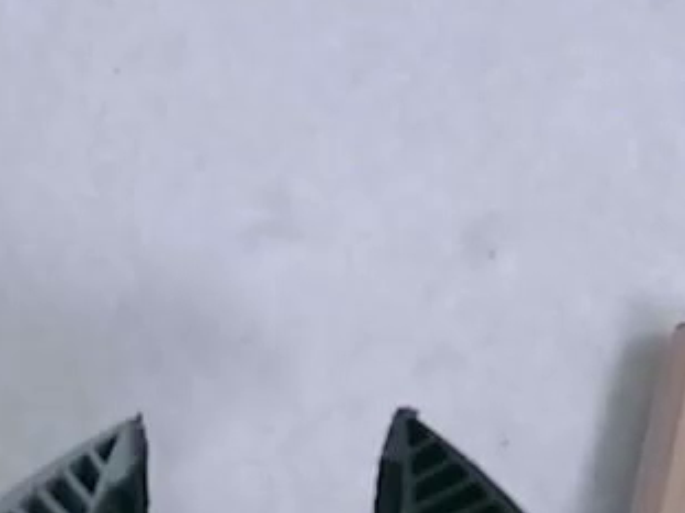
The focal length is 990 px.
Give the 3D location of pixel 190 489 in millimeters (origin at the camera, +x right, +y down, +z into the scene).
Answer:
(-24, 37, 154)

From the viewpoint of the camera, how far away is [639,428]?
0.560ft

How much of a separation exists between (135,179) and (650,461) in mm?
95

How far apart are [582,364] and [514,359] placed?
0.45 inches

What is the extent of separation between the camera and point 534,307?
171 mm

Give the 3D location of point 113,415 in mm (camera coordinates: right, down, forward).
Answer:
(-36, 25, 154)

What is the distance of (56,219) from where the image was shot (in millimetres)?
158

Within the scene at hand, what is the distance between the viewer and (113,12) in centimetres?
16.7

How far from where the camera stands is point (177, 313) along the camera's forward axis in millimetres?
159

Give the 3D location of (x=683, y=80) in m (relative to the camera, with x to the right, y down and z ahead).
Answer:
(0.059, -0.031, 0.185)

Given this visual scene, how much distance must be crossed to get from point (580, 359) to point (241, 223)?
60 millimetres

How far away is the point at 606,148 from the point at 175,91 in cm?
7.5

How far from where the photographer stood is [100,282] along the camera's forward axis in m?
0.158

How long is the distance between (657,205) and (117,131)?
9.2 cm

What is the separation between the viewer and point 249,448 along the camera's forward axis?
157 mm

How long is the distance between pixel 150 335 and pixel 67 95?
0.043 meters

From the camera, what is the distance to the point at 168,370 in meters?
0.157

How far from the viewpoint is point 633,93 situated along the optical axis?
18.3cm
